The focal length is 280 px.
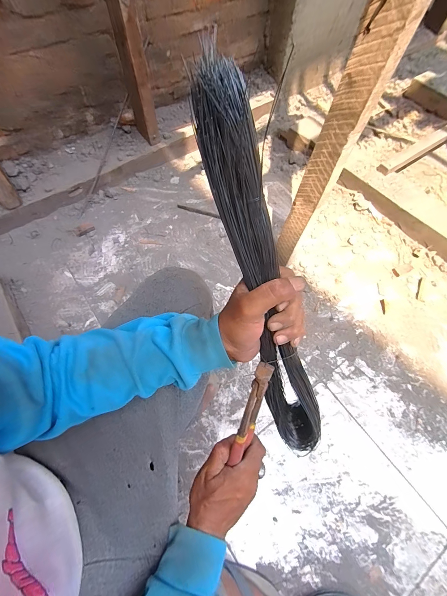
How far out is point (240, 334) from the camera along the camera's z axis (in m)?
0.28

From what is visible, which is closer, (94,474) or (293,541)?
(94,474)

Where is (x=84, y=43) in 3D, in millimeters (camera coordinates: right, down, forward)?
(-407, -745, 828)

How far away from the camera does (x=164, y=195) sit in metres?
1.02

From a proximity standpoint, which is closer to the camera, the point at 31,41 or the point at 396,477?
the point at 396,477

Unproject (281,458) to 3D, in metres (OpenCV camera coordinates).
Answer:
(0.133, 0.368, 0.650)

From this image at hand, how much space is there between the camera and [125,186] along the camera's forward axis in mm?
1027

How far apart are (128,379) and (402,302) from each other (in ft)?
2.70

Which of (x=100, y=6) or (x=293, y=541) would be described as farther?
(x=100, y=6)

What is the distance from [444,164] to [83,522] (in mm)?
1498

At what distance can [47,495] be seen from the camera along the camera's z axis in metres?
0.34

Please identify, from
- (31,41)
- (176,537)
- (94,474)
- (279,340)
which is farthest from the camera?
(31,41)

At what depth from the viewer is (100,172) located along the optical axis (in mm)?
951

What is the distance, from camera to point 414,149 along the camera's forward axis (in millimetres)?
956

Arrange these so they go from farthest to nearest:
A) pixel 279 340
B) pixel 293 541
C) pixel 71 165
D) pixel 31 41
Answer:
pixel 71 165, pixel 31 41, pixel 293 541, pixel 279 340

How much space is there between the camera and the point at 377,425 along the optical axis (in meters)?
0.68

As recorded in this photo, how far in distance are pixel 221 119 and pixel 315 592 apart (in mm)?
790

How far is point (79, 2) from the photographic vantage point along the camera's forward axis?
2.483 feet

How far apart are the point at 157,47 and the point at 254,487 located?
1238 millimetres

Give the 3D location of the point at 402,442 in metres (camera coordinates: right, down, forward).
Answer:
(0.421, 0.339, 0.664)

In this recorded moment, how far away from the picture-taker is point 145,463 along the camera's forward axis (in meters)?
0.36

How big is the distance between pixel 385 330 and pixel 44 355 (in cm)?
81.2

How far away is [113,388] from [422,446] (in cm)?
72.8
